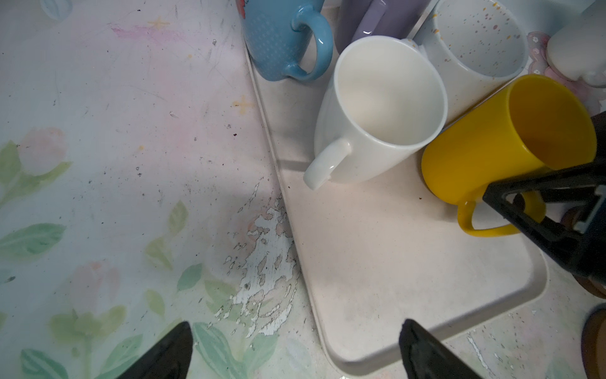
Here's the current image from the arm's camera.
Could a small leftward step, from the camera's view, help line the gripper up with the yellow cup at (485, 154)?

No

For a person standing where the camera is and facing the same way, which hand, right or left, is farther from the yellow cup at (485, 154)?

Left

